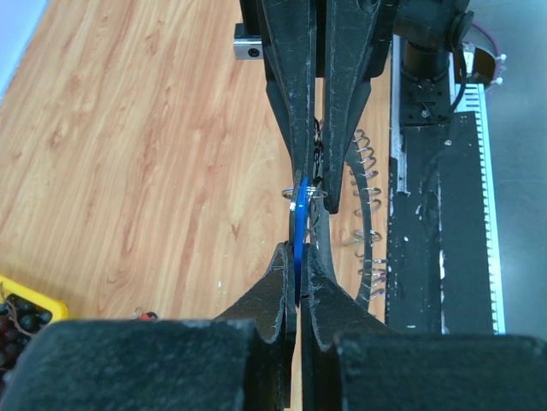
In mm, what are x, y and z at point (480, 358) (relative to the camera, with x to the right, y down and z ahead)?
(18, 13, 31)

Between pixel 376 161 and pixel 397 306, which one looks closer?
pixel 397 306

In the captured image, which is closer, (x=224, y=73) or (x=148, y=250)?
(x=148, y=250)

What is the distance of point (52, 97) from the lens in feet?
2.294

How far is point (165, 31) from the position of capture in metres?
0.705

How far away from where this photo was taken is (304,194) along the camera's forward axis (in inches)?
5.06

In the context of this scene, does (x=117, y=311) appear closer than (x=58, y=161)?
Yes

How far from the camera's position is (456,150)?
481 millimetres

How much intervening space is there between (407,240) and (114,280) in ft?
1.308

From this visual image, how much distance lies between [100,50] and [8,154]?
248 millimetres

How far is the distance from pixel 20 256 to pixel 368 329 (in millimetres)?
643

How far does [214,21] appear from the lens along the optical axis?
2.255 ft

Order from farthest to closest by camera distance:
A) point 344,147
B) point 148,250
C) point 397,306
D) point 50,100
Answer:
1. point 50,100
2. point 148,250
3. point 397,306
4. point 344,147

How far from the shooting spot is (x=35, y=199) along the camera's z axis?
61.5cm

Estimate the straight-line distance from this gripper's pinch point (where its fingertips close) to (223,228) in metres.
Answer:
0.380

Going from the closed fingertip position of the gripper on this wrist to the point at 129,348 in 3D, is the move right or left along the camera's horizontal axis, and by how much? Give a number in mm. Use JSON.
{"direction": "left", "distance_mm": 23}

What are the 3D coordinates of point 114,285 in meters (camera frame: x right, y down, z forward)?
(-0.218, 0.110, 0.524)

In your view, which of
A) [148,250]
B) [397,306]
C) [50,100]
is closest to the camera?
[397,306]

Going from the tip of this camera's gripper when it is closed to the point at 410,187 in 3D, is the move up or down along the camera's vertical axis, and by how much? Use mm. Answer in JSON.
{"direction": "up", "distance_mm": 43}

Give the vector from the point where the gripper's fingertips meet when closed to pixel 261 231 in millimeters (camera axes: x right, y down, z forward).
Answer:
(-25, 17, 357)

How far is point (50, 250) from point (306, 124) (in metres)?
0.556

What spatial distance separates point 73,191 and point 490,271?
607mm

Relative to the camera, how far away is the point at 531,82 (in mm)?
495

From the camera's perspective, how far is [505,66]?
51.3 centimetres

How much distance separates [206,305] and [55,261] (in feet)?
0.818

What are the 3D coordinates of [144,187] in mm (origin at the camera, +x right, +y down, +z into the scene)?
(-194, -28, 576)

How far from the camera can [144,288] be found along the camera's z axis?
0.511 meters
